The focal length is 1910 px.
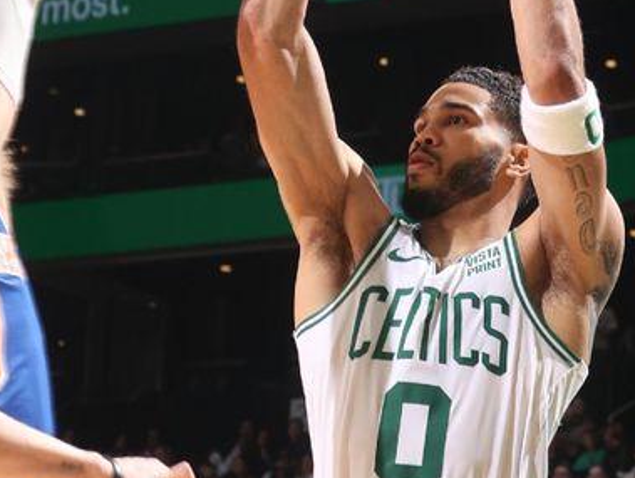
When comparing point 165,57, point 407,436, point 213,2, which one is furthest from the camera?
point 165,57

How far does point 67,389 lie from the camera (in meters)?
27.7

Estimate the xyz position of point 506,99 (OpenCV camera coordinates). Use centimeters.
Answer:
(49, -36, 501)

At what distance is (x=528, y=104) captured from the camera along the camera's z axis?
14.9 ft

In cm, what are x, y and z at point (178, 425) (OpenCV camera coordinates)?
(-170, 227, 2322)

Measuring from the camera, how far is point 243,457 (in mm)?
20172

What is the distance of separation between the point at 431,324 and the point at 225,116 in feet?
76.2

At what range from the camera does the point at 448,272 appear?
4.69 meters

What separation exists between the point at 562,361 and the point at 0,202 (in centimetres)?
143

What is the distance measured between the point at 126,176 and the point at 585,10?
6466 millimetres

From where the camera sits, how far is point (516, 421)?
4496 millimetres

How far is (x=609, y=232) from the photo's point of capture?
4.65 meters

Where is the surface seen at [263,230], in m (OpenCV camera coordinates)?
(-0.65, -0.10, 23.20)

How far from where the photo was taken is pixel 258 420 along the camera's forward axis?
23.0 metres

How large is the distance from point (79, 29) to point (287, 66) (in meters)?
19.6

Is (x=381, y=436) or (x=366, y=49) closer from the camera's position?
(x=381, y=436)

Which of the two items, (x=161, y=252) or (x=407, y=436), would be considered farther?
(x=161, y=252)

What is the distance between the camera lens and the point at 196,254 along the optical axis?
23.9 metres

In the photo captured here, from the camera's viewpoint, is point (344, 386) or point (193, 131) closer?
point (344, 386)

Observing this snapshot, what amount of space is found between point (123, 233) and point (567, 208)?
64.4 ft

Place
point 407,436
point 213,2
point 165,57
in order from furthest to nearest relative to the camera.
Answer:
point 165,57, point 213,2, point 407,436

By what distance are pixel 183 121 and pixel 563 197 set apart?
77.4ft

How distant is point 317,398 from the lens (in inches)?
183
